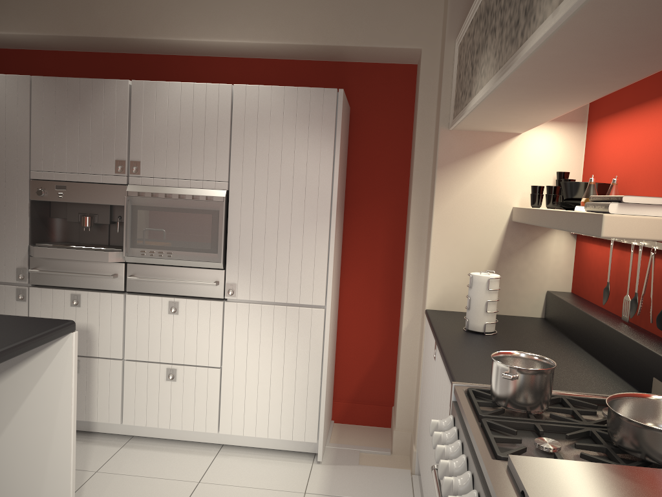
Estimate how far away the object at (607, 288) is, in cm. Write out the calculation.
Edge pixels: (632, 243), (626, 322)
Real span ≈ 35.6 cm
Apparent span = √((632 - 626)² + (322 - 243)²) = 79 px
Focal length ≈ 570 px
Distance = focal length × real span / apparent span = 570 × 35.6 / 79 = 256.9 cm
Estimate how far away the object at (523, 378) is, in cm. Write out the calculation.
Edge pixels: (490, 382), (553, 382)
Real span ≈ 20.2 cm
Apparent span = 553 - 490 = 63 px
Distance = focal length × real span / apparent span = 570 × 20.2 / 63 = 182.8 cm
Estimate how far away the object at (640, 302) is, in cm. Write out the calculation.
Edge pixels: (654, 248), (650, 323)
Real span ≈ 30.2 cm
Apparent span = √((654 - 650)² + (323 - 248)²) = 75 px
Distance = focal length × real span / apparent span = 570 × 30.2 / 75 = 229.5 cm
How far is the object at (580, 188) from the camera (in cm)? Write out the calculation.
Edge pixels: (560, 185), (609, 186)
Real span ≈ 23.5 cm
Apparent span = √((609 - 560)² + (186 - 185)²) = 49 px
Distance = focal length × real span / apparent span = 570 × 23.5 / 49 = 273.4 cm
